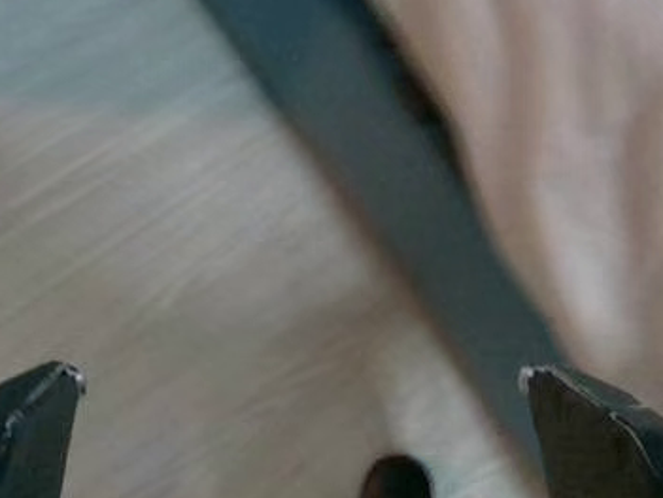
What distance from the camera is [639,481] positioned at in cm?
8.4

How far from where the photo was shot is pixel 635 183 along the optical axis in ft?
1.24

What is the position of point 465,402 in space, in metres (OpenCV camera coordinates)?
(0.124, 0.144, 0.732)

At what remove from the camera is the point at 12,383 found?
3.82 inches

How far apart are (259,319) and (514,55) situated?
1.228 ft

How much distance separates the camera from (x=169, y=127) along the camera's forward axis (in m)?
0.69

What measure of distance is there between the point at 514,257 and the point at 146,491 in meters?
0.36

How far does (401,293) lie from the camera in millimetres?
717

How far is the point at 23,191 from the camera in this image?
0.64 meters

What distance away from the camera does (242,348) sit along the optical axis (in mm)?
673

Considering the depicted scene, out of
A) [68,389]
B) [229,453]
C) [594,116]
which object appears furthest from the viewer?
[229,453]

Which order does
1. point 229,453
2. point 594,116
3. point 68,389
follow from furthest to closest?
point 229,453 → point 594,116 → point 68,389

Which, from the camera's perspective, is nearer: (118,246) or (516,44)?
(516,44)

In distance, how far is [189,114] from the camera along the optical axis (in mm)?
698

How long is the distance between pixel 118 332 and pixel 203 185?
6.00 inches

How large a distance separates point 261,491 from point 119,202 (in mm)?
280

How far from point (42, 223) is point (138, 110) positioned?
0.440 feet

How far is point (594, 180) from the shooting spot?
1.279 ft

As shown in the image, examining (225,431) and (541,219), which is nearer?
(541,219)

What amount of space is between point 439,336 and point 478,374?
0.172 feet

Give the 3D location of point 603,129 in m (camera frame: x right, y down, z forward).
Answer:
(0.125, -0.055, 0.373)

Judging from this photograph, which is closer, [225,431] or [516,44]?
[516,44]

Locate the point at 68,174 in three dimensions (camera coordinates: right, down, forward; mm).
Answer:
(-230, -66, 655)
